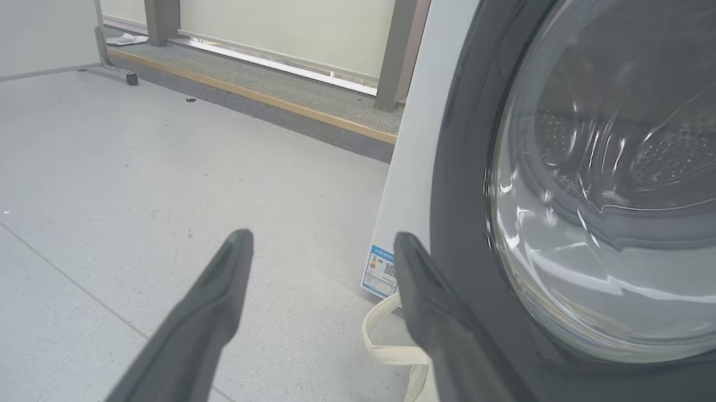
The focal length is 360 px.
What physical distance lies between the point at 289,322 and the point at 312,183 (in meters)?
0.570

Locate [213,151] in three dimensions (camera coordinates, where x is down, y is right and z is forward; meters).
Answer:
(-0.180, -0.526, 1.267)

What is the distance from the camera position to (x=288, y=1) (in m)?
1.625

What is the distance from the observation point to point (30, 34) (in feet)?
4.392

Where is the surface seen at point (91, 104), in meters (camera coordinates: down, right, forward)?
(-0.428, -1.177, 1.480)

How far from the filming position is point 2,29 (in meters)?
1.254

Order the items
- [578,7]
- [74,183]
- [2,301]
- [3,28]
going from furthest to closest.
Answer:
1. [3,28]
2. [74,183]
3. [2,301]
4. [578,7]

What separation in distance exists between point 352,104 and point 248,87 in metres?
0.471

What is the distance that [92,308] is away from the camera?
0.636m

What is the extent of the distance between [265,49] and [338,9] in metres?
0.471

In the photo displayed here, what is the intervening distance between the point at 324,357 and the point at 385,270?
0.195 meters

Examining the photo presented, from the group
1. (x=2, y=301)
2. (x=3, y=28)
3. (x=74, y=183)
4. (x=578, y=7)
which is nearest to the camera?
(x=578, y=7)

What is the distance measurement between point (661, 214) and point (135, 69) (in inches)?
85.65

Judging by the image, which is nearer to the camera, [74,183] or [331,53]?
[74,183]

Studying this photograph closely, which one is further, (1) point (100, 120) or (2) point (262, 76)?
(2) point (262, 76)

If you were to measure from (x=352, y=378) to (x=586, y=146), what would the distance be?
504mm

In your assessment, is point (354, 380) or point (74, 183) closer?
point (354, 380)

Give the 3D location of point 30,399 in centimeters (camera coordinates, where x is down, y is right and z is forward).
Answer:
(29.7, -48.7, 48.0)

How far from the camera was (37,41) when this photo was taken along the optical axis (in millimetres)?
1371

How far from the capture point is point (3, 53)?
1.292 metres

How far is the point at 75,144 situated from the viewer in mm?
1154

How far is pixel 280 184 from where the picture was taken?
3.730 feet

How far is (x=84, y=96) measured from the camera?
154.5 cm
